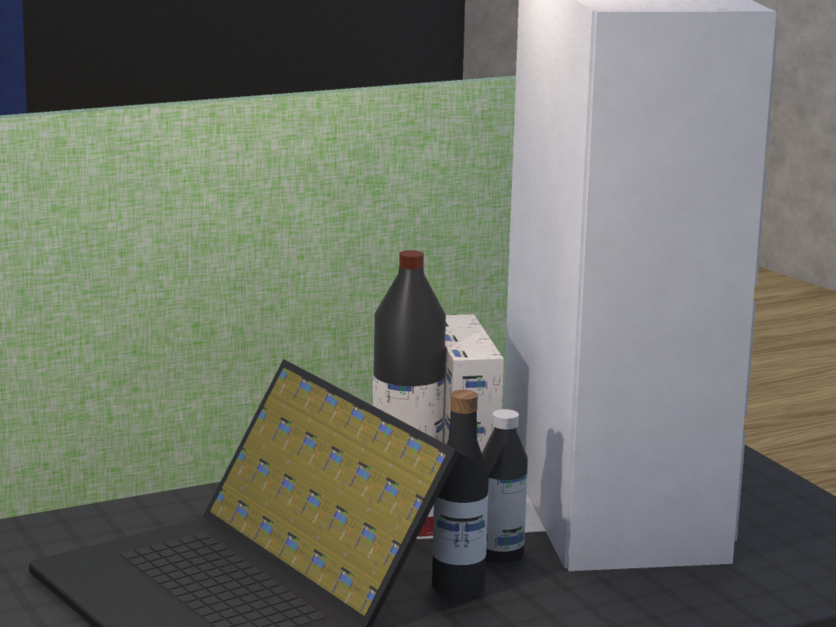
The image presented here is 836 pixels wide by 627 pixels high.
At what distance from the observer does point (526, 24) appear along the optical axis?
7.822ft

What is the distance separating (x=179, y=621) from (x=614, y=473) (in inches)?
20.46

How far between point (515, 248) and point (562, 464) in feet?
1.163

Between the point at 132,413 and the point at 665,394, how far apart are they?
0.897 metres

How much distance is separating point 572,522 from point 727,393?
230 millimetres

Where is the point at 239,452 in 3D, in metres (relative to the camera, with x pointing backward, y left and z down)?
(-2.332, 0.215, 0.167)

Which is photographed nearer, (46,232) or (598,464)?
(598,464)

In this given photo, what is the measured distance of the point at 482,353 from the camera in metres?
2.378

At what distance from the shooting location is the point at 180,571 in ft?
7.182

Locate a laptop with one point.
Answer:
[275, 524]

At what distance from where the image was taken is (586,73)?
2079 millimetres

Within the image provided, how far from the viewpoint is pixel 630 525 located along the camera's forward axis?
7.325 ft

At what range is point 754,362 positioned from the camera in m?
4.982

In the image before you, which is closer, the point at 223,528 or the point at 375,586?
the point at 375,586

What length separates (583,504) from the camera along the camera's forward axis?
221.6 centimetres

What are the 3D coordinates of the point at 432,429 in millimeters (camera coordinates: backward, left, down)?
(-2396, -18, 144)

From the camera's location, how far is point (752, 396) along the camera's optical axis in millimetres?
4738

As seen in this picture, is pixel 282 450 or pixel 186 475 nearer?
pixel 282 450
